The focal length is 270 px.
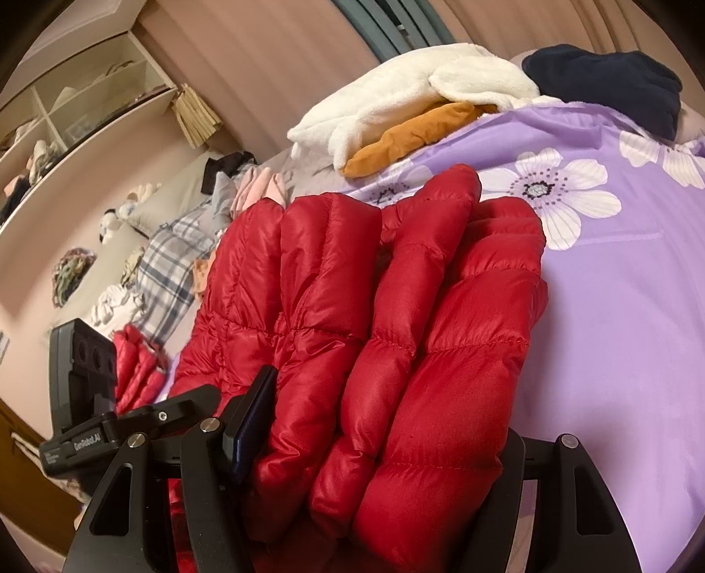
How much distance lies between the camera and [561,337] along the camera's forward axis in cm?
16.3

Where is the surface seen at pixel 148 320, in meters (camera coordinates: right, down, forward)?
(-0.682, 0.103, 0.716)

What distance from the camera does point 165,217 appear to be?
1.054 metres

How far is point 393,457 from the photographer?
2.85 inches

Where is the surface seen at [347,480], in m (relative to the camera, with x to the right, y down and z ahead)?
(-0.002, 0.061, 0.070)

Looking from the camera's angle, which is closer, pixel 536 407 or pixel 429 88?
pixel 536 407

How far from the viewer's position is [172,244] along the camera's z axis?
89.2 centimetres

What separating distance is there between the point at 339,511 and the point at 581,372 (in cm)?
18.2

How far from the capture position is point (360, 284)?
0.329 ft

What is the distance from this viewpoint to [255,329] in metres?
0.122

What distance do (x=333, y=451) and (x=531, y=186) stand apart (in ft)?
1.288

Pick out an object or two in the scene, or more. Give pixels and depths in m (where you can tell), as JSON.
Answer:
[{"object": "fluffy white fleece garment", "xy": [398, 99], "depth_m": 0.421}, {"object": "dark navy garment", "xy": [611, 95]}]

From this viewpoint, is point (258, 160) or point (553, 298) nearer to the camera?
point (553, 298)

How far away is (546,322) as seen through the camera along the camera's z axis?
0.179 m

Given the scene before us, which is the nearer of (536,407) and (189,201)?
(536,407)

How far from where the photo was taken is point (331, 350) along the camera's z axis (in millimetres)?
93

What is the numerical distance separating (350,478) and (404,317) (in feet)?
0.184

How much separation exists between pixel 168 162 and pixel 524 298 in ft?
5.798
